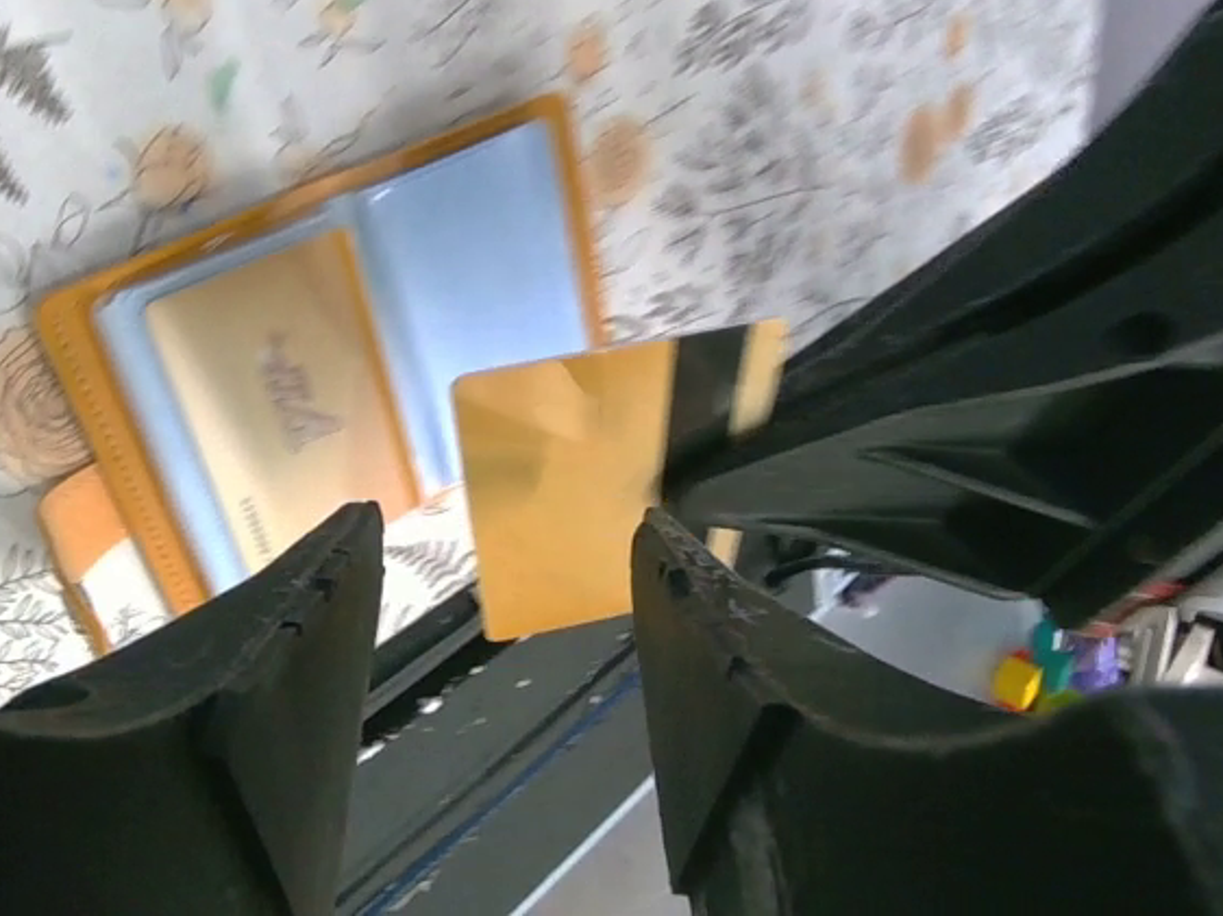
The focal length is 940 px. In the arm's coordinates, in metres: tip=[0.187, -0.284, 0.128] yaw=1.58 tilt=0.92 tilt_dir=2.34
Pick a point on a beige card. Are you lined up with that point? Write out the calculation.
Beige card: at (264, 338)
Going straight down, the gripper lands at: (207, 393)
Gap right in the image ≈ 0.015 m
Gap up in the image ≈ 0.011 m
Image right, in the arm's axes = (cos(yaw), sin(yaw)) = (cos(1.58), sin(1.58)) = (-0.009, 1.000)
Image up, in the arm's axes = (-sin(yaw), cos(yaw)) = (-1.000, -0.009)
Move = gap right × image right + gap up × image up = 0.015 × (-0.009, 1.000) + 0.011 × (-1.000, -0.009) = (-0.011, 0.015) m
Goal = tip + move = (0.187, -0.284) + (-0.011, 0.015) = (0.176, -0.269) m
Distance to move = √((-0.011)² + 0.015²) = 0.019 m
Lined up (within 0.02 m)? 0.019 < 0.02, so yes
